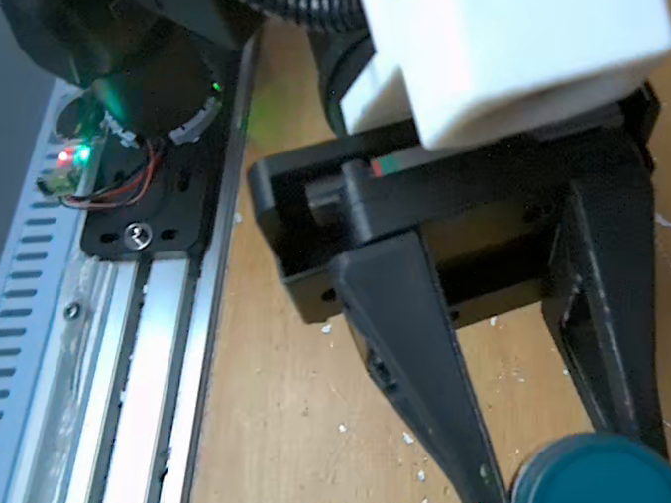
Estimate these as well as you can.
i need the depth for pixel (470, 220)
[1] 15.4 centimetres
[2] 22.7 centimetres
[1]
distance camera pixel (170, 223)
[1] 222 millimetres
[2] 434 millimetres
[2]
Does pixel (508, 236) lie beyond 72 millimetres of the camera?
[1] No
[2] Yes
[2]
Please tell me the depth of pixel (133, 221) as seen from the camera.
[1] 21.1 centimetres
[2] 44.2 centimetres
[2]
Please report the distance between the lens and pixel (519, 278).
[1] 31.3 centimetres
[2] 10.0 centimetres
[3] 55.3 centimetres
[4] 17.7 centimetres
[4]
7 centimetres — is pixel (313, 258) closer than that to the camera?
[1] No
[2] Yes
[1]
